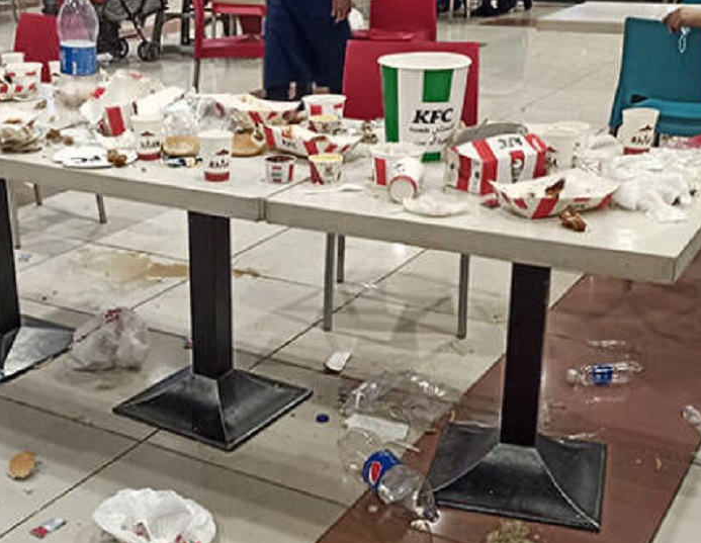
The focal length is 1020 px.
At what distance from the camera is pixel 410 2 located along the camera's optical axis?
17.7ft

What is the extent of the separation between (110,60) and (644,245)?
23.6 ft

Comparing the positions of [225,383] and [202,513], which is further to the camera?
[225,383]

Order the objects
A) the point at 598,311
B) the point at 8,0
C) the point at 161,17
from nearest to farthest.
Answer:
1. the point at 598,311
2. the point at 161,17
3. the point at 8,0

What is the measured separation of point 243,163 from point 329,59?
2466 mm

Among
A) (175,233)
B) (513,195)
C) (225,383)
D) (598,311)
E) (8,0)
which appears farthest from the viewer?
(8,0)

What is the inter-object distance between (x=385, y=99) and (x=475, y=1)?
10.5m

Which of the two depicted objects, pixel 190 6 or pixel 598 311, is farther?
pixel 190 6

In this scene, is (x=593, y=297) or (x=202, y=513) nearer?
(x=202, y=513)

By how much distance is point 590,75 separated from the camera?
7.64 metres

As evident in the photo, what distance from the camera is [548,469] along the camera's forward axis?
240 centimetres

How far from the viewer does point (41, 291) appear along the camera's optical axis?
3554mm

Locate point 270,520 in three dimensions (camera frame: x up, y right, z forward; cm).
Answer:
(-56, -18, 229)

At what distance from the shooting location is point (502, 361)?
3064 millimetres

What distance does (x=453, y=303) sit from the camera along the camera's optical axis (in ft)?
11.5

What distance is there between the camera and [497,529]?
2272 mm

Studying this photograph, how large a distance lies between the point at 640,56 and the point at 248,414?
226 cm

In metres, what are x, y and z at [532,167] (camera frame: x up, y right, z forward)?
(0.20, 0.35, 1.98)

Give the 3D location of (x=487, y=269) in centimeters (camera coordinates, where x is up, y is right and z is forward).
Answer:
(1, 51, 382)

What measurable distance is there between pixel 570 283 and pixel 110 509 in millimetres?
2017

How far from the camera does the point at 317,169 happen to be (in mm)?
2086

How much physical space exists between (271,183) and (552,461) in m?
0.96

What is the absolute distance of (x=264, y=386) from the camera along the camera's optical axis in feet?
9.24
